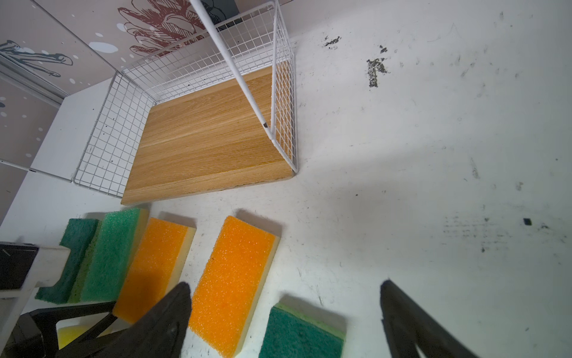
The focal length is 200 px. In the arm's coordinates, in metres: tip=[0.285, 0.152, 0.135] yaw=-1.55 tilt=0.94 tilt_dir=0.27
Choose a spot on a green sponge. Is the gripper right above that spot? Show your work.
Green sponge: at (298, 337)
Spot straight below the gripper: (323, 282)
Error right in the picture: about -0.023 m
Error up in the picture: about -0.042 m
Picture right, in the arm's axes = (cos(yaw), sin(yaw)) = (cos(-1.55), sin(-1.55)) = (0.021, -1.000)
Picture up, in the arm's axes = (-sin(yaw), cos(yaw)) = (1.000, 0.021)
Move = error right * picture right + error up * picture up = -0.023 * (0.021, -1.000) + (-0.042) * (1.000, 0.021) = (-0.042, 0.022) m
Goal = tip + move = (0.285, 0.152) + (-0.042, 0.022) = (0.243, 0.174) m
Distance to move = sqrt((-0.042)^2 + 0.022^2) = 0.047 m
Lined up (within 0.02 m)? 0.047 >= 0.02, so no
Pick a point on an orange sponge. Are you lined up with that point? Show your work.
Orange sponge: at (227, 292)
Spot straight below the gripper: (323, 282)
Error right in the picture: about -0.101 m
Error up in the picture: about -0.010 m
Picture right, in the arm's axes = (cos(yaw), sin(yaw)) = (cos(-1.55), sin(-1.55)) = (0.021, -1.000)
Picture up, in the arm's axes = (-sin(yaw), cos(yaw)) = (1.000, 0.021)
Move = error right * picture right + error up * picture up = -0.101 * (0.021, -1.000) + (-0.010) * (1.000, 0.021) = (-0.012, 0.101) m
Goal = tip + move = (0.285, 0.152) + (-0.012, 0.101) = (0.273, 0.253) m
Distance to move = sqrt((-0.012)^2 + 0.101^2) = 0.102 m
Lined up (within 0.02 m)? 0.102 >= 0.02, so no
